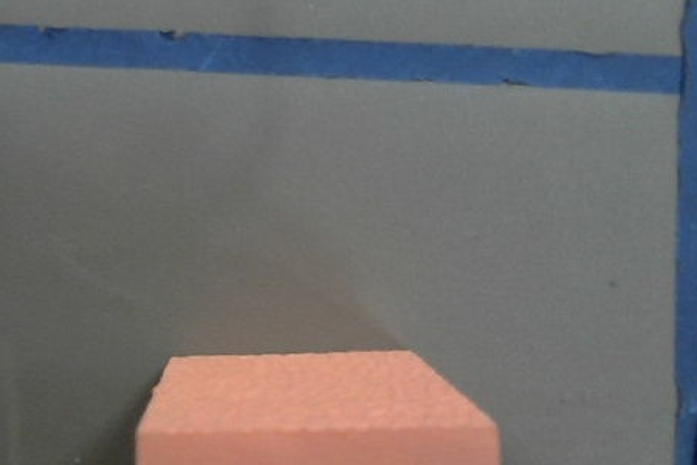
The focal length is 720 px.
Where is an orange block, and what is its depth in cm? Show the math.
Position in the image: (318, 456)
Edge pixels: (135, 452), (499, 452)
Size in the image = 499 - 135 = 364 px
Physical size: about 5.9 cm
Depth = focal length * physical size / size in the image = 720 * 5.9 / 364 = 11.7 cm
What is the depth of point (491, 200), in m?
0.18
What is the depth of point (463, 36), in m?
0.18
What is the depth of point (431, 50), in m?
0.18
